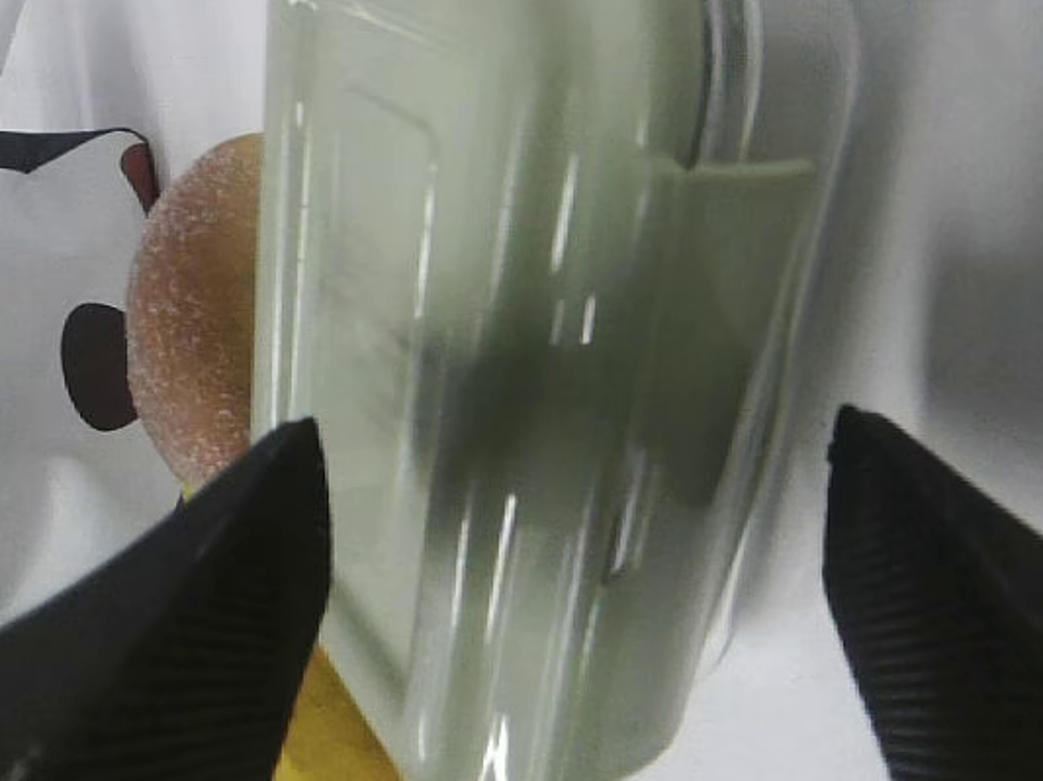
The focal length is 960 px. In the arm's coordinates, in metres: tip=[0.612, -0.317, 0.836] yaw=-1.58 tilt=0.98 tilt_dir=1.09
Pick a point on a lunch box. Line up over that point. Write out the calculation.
Lunch box: at (501, 239)
Going straight down, the gripper lands at: (583, 479)
Offset right in the image: about -0.003 m
Offset up in the image: about 0.030 m
Image right, in the arm's axes = (cos(yaw), sin(yaw)) = (cos(-1.58), sin(-1.58)) = (-0.009, -1.000)
Image up, in the arm's axes = (-sin(yaw), cos(yaw)) = (1.000, -0.009)
Move = offset right * image right + offset up * image up = -0.003 * (-0.009, -1.000) + 0.030 * (1.000, -0.009) = (0.030, 0.003) m
New position = tip + move = (0.612, -0.317) + (0.030, 0.003) = (0.642, -0.314) m
Length of the move = sqrt(0.030^2 + 0.003^2) = 0.030 m
Already lined up (within 0.02 m)? 0.030 >= 0.02, so no
